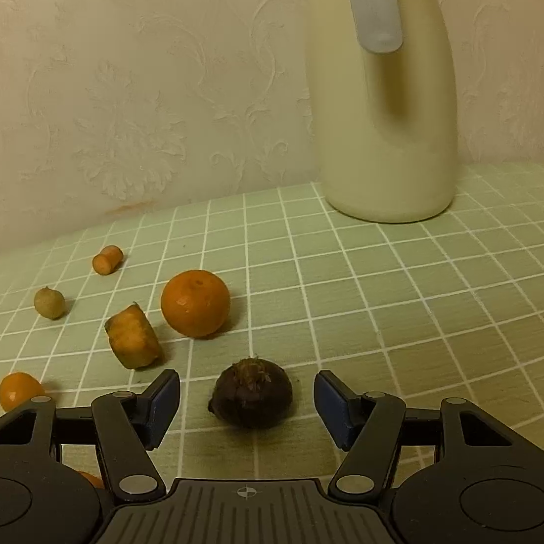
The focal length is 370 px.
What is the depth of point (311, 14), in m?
0.228
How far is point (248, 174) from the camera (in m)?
0.408
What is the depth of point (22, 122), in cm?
35.1
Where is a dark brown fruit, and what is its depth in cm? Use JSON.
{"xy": [251, 396], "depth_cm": 16.7}
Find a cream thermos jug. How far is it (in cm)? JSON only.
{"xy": [366, 135], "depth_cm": 25.4}
